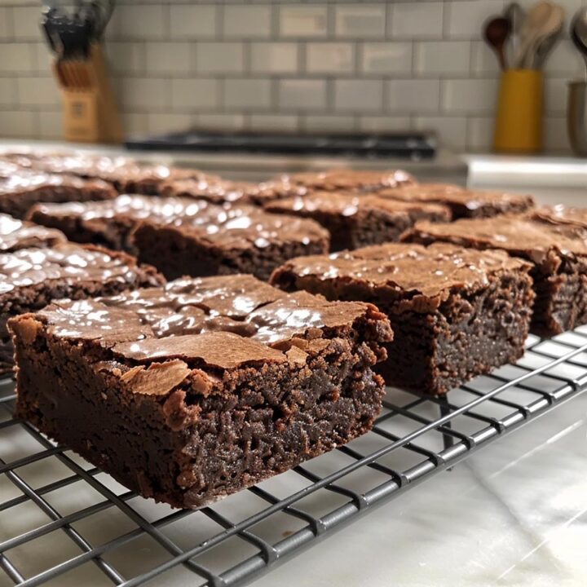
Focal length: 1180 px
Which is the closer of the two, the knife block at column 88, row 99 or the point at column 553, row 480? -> the point at column 553, row 480
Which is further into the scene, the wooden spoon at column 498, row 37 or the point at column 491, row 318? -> the wooden spoon at column 498, row 37
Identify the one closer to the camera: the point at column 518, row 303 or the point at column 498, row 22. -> the point at column 518, row 303
